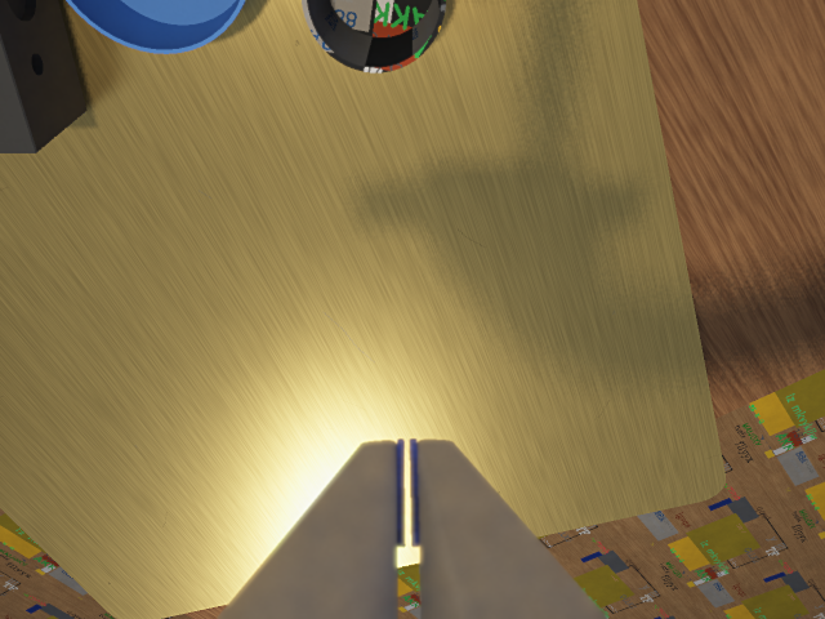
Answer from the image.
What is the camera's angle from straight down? About 34 degrees
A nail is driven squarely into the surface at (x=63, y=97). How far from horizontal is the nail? About 0 degrees
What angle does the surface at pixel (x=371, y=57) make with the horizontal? About 88 degrees
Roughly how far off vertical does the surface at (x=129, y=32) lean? About 5 degrees
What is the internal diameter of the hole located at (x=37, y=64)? About 8 millimeters
